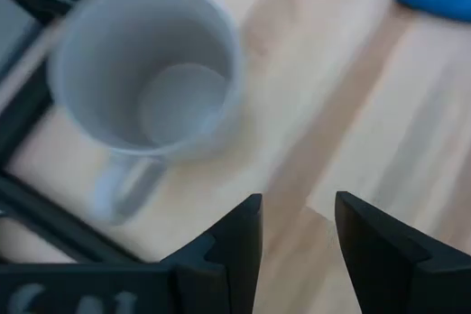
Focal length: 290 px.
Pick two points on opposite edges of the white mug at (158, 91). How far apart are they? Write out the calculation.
Real size ≈ 9.6 cm
Opposite edges: (74, 120), (241, 63)
Size in the image = √((241 − 74)² + (120 − 63)²) = 176 px
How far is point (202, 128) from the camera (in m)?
0.25
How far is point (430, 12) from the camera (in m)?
0.27
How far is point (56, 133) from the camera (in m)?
0.25
